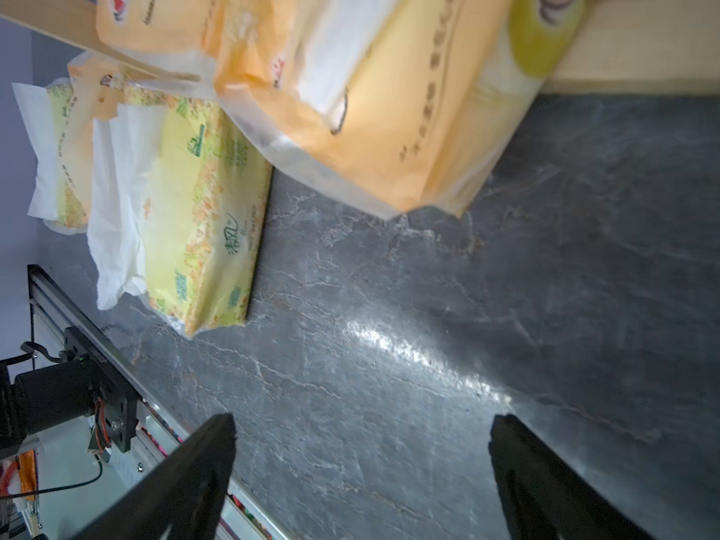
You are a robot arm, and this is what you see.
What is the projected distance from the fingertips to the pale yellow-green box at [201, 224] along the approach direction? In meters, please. about 0.09m
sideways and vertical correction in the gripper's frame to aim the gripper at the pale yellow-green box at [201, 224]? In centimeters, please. 8cm to the left, 3cm up
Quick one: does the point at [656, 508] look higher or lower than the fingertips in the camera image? lower
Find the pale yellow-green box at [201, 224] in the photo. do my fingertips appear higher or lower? lower
